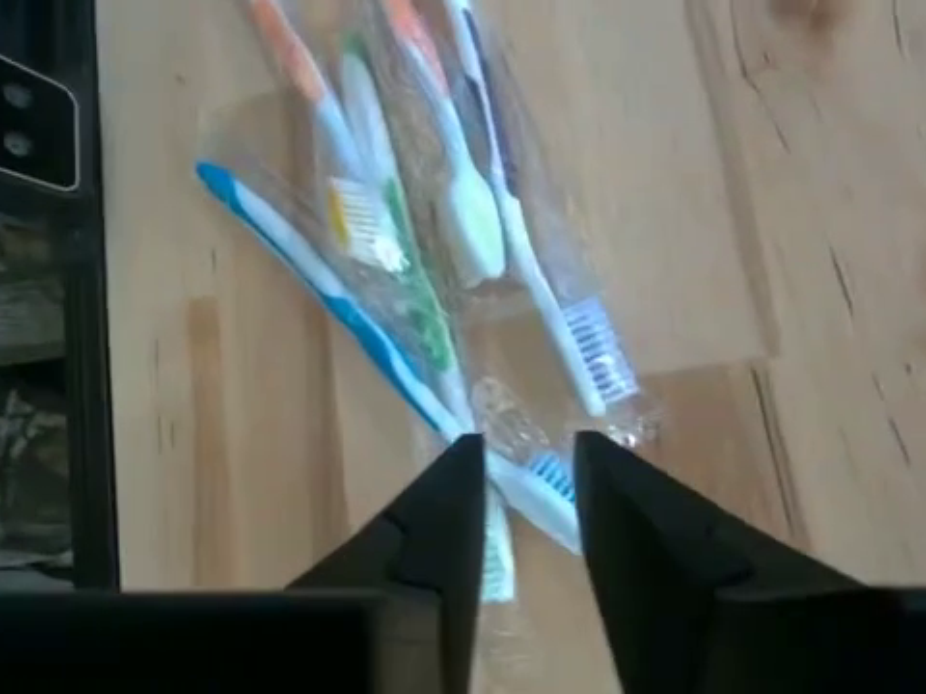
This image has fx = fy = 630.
Which way should you move, and how far in each direction, so you point directly at the toothbrush @ <473, 232> (cm)? 1.2 cm to the left, then 2.3 cm up
How much farther forward along the gripper's pointing direction is the toothbrush @ <473, 232> than the fingertips (cm)? 8.6 cm
